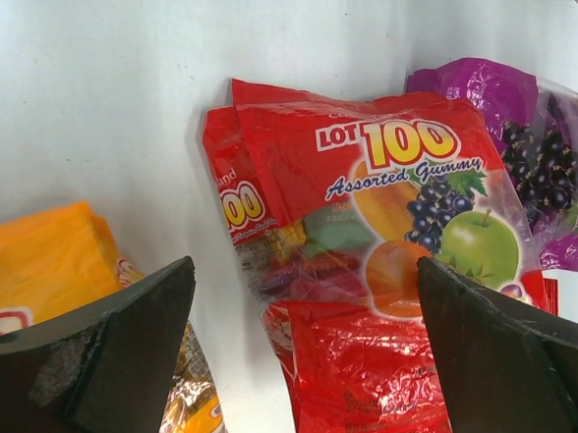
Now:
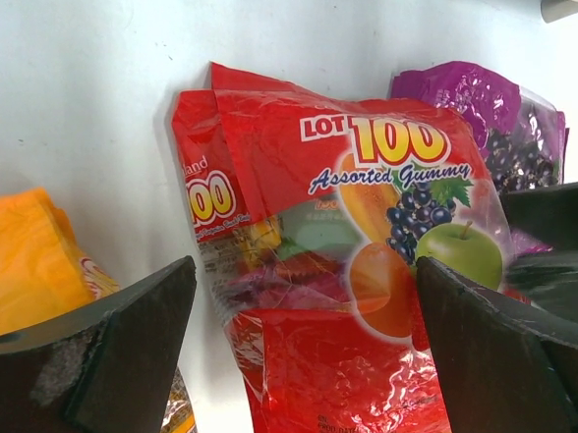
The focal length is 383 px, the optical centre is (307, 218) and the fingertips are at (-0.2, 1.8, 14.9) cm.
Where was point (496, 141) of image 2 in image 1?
[514, 134]
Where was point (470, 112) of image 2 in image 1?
[484, 106]
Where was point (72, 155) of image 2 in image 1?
[111, 170]
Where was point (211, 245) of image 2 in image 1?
[246, 247]
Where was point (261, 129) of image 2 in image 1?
[281, 141]
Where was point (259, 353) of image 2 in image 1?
[290, 341]
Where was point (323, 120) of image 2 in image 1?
[337, 129]
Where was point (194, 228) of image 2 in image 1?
[229, 233]
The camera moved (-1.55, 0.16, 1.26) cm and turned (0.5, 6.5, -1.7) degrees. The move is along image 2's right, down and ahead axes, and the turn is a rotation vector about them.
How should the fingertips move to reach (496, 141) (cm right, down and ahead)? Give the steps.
Match in image 1: (514, 134)
Lens distortion: small
Without the rotation = (514, 134) rotated by (-0.5, -6.5, 1.7) degrees = (463, 147)
Shift in x = 463 - 496 = -33 px
Pixels from centre = 463 - 307 = 156 px
Depth = (focal length · move right - pixels from centre · move ahead) / shift = (383 · (-1.55) - 156 · 1.26) / (-33) = (-593.65 - 196.56) / (-33) = -790.21 / (-33) = 23.9 cm
Right of the camera ≈ 11.9 cm
Down from the camera ≈ -4.8 cm
Offset = (right, down, depth) - fingertips = (11.9, -4.8, 23.9) - (-0.2, 1.8, 14.9) = (12.1, -6.6, 9.0) cm
Would the fingertips close on that exact spot? no
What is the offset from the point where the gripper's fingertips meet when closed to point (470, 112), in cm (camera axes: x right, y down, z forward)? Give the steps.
Match in image 1: (484, 106)
Lens distortion: small
Without the rotation = (484, 106) rotated by (-0.5, -6.5, 1.7) degrees = (436, 119)
Shift in x = 436 - 470 = -34 px
Pixels from centre = 436 - 307 = 129 px
Depth = (focal length · move right - pixels from centre · move ahead) / shift = (383 · (-1.55) - 129 · 1.26) / (-34) = (-593.65 - 162.54) / (-34) = -756.19 / (-34) = 22.2 cm
Right of the camera = (x - centre x) · depth / focal length = (470 - 307) · 22.2 / 383 = 9.4 cm
Down from the camera = (y - centre y) · depth / focal length = (112 - 218) · 22.2 / 383 = -6.1 cm
Offset = (right, down, depth) - fingertips = (9.4, -6.1, 22.2) - (-0.2, 1.8, 14.9) = (9.6, -7.9, 7.3) cm
Would the fingertips close on that exact spot? no
